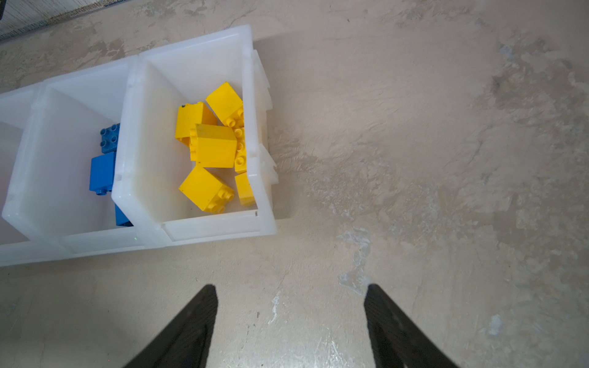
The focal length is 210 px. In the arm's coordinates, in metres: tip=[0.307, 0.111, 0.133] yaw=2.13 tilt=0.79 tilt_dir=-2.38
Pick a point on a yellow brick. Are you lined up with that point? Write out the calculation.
Yellow brick: pixel (213, 142)
Where the gripper would land, going straight down: (313, 273)
Gap right in the picture ≈ -0.090 m
Gap up in the picture ≈ 0.118 m
Picture right, in the arm's axes = (cos(yaw), sin(yaw)) = (cos(2.13), sin(2.13)) = (-0.531, 0.848)
Picture up, in the arm's axes = (-sin(yaw), cos(yaw)) = (-0.848, -0.531)
Move = gap right · picture right + gap up · picture up = -0.090 · (-0.531, 0.848) + 0.118 · (-0.848, -0.531) = (-0.052, -0.139) m
Goal = tip + move = (0.307, 0.111) + (-0.052, -0.139) = (0.255, -0.028) m
Distance to move = √((-0.052)² + (-0.139)²) = 0.148 m
Lined up (within 0.02 m)? 0.148 ≥ 0.02, so no
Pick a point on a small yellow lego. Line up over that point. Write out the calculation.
Small yellow lego: pixel (209, 193)
Where the gripper would land, going straight down: (313, 273)
Gap right in the picture ≈ -0.097 m
Gap up in the picture ≈ 0.073 m
Picture right, in the arm's axes = (cos(yaw), sin(yaw)) = (cos(2.13), sin(2.13)) = (-0.531, 0.848)
Picture up, in the arm's axes = (-sin(yaw), cos(yaw)) = (-0.848, -0.531)
Move = gap right · picture right + gap up · picture up = -0.097 · (-0.531, 0.848) + 0.073 · (-0.848, -0.531) = (-0.010, -0.121) m
Goal = tip + move = (0.307, 0.111) + (-0.010, -0.121) = (0.297, -0.010) m
Distance to move = √((-0.010)² + (-0.121)²) = 0.121 m
Lined up already (within 0.02 m)? 0.121 ≥ 0.02, so no
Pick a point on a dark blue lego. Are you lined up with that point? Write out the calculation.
Dark blue lego: pixel (103, 162)
Where the gripper would land, going straight down: (313, 273)
Gap right in the picture ≈ -0.237 m
Gap up in the picture ≈ 0.114 m
Picture right, in the arm's axes = (cos(yaw), sin(yaw)) = (cos(2.13), sin(2.13)) = (-0.531, 0.848)
Picture up, in the arm's axes = (-sin(yaw), cos(yaw)) = (-0.848, -0.531)
Move = gap right · picture right + gap up · picture up = -0.237 · (-0.531, 0.848) + 0.114 · (-0.848, -0.531) = (0.029, -0.262) m
Goal = tip + move = (0.307, 0.111) + (0.029, -0.262) = (0.336, -0.151) m
Distance to move = √(0.029² + (-0.262)²) = 0.264 m
Lined up (within 0.02 m)? 0.264 ≥ 0.02, so no
